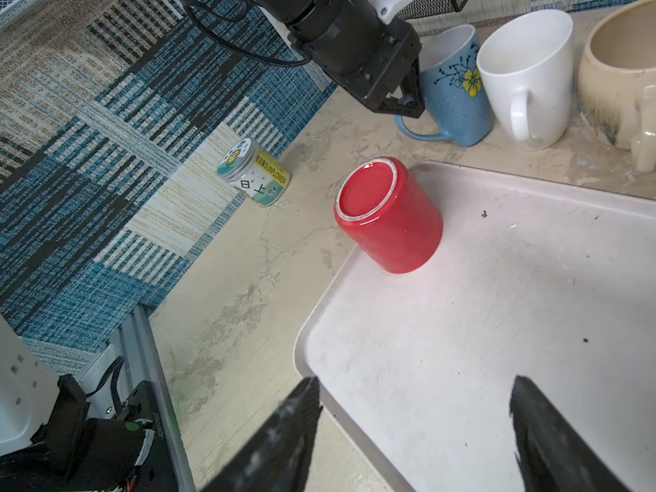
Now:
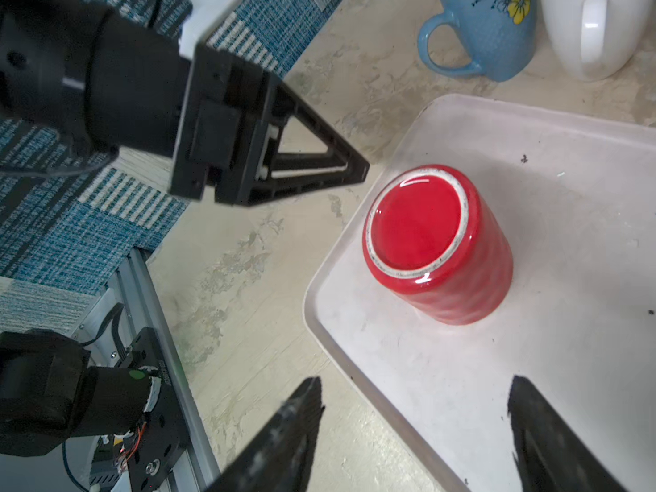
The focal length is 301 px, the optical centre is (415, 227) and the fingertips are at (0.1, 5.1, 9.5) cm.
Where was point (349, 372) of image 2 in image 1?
[332, 410]
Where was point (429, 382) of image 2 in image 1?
[403, 416]
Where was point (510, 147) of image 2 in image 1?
[473, 204]
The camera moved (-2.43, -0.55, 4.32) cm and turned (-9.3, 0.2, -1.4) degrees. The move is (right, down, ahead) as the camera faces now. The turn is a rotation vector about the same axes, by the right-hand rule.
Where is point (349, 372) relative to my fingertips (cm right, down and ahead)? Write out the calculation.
Match in image 1: (332, 410)
Lens distortion: small, but non-square pixels can throw off triangulation
Depth by eye: about 25.2 cm
Right of the camera: about -5.5 cm
Down from the camera: about 11.3 cm
From the fingertips = (right, down, depth) - fingertips = (-5.5, 11.3, 25.2) - (0.1, 5.1, 9.5) = (-5.6, 6.2, 15.7) cm
Between the fingers? no
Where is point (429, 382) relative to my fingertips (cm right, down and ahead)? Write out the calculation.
Match in image 1: (403, 416)
Lens distortion: small
With the camera's turn undone = (403, 416) rotated by (9.3, -0.2, 1.4) degrees = (399, 353)
Shift in x = 399 - 429 = -30 px
Pixels from centre = 399 - 415 = -16 px
Depth = (focal length * move right - pixels from centre * move ahead) / shift = (301 * (-2.43) - (-16) * 4.32) / (-30) = (-731.43 - (-69.12)) / (-30) = -662.31 / (-30) = 22.1 cm
Right of the camera: about 1.0 cm
Down from the camera: about 10.6 cm
From the fingertips = (right, down, depth) - fingertips = (1.0, 10.6, 22.1) - (0.1, 5.1, 9.5) = (0.9, 5.5, 12.6) cm
Between the fingers? no
